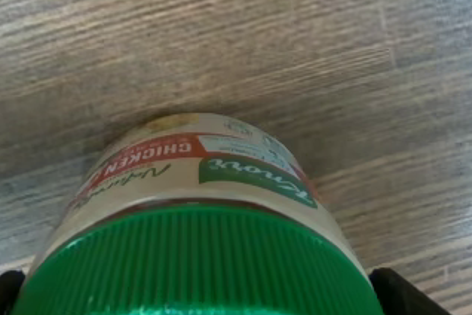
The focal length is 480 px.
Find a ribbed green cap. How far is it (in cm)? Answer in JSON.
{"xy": [196, 299], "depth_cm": 5.4}
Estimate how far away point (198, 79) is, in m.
0.132
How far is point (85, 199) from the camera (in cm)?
8.7
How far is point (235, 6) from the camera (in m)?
0.127
